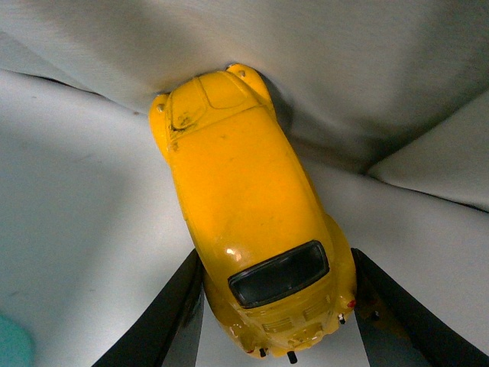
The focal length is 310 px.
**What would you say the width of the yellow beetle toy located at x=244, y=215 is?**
The estimated width of the yellow beetle toy located at x=244, y=215 is 3.3 centimetres.

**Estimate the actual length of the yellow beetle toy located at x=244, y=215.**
End to end, the yellow beetle toy located at x=244, y=215 spans about 8.3 centimetres.

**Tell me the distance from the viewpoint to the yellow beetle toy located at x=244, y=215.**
The camera is separated from the yellow beetle toy located at x=244, y=215 by 7.5 centimetres.

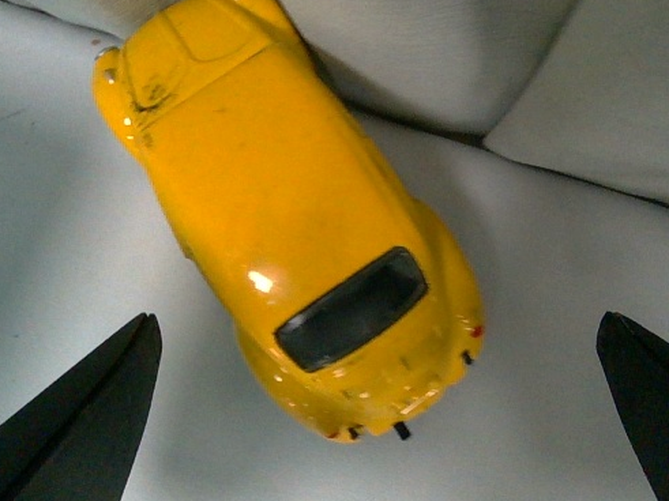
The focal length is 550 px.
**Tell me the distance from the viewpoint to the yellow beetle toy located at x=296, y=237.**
The camera is separated from the yellow beetle toy located at x=296, y=237 by 8.9 centimetres.

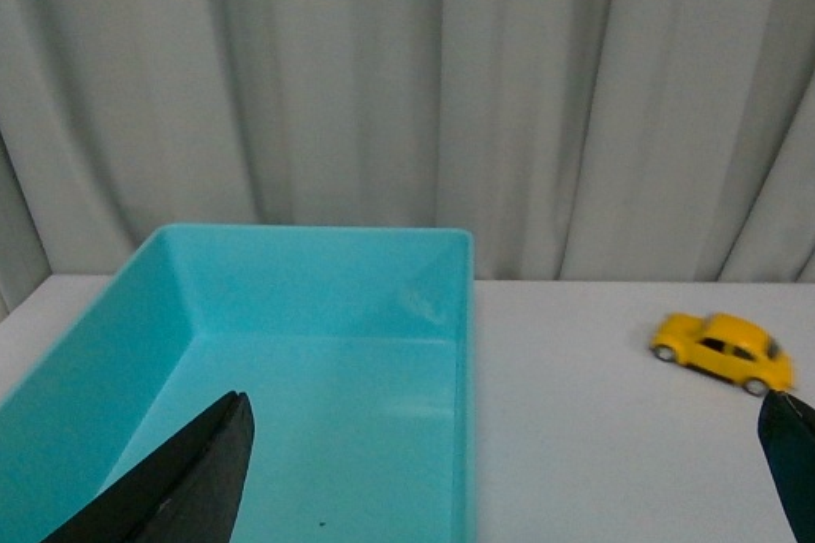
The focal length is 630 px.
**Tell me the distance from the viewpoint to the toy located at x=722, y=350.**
The camera is separated from the toy located at x=722, y=350 by 48.0 centimetres.

